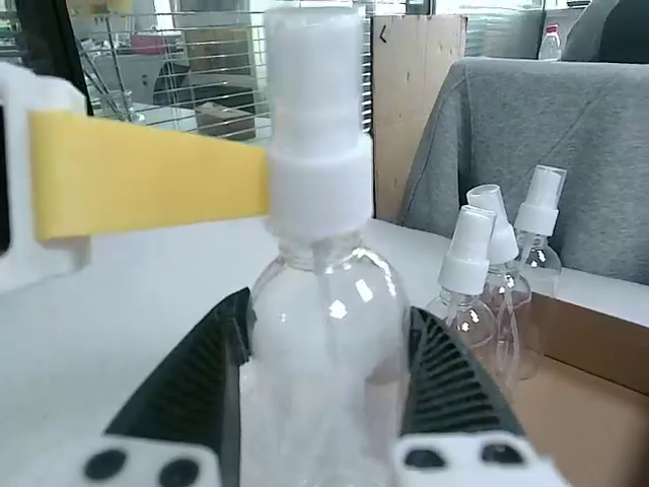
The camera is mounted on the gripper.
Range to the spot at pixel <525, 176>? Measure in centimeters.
47.7 cm
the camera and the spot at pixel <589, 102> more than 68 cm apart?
nope
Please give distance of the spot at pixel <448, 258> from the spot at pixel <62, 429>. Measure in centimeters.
27.0 cm
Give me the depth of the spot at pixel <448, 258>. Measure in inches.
9.2 in
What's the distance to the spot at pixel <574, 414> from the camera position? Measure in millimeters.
291 mm
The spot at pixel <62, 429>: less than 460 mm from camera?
yep
